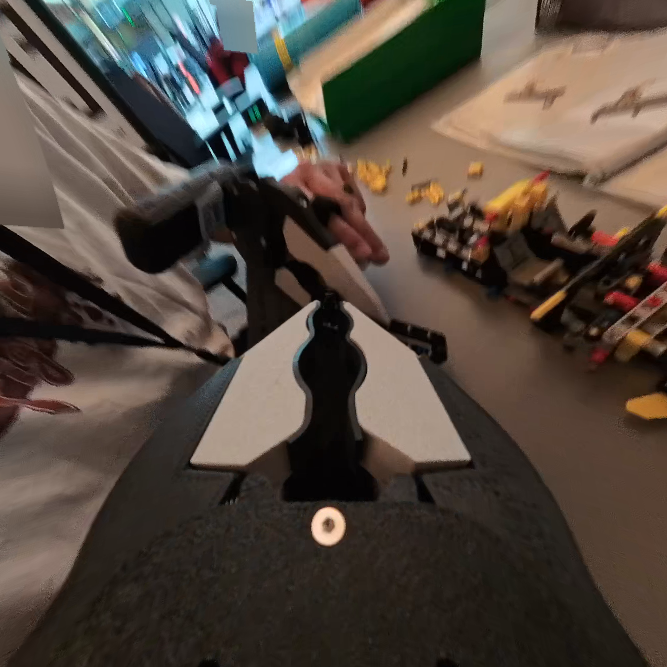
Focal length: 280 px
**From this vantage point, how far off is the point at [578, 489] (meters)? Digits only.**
0.154

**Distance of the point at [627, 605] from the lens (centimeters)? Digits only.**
12.7

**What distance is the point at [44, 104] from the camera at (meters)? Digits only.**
0.264

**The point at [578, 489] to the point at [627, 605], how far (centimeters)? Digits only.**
4.6

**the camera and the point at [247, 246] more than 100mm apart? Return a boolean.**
True

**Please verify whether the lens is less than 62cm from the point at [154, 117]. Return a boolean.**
False

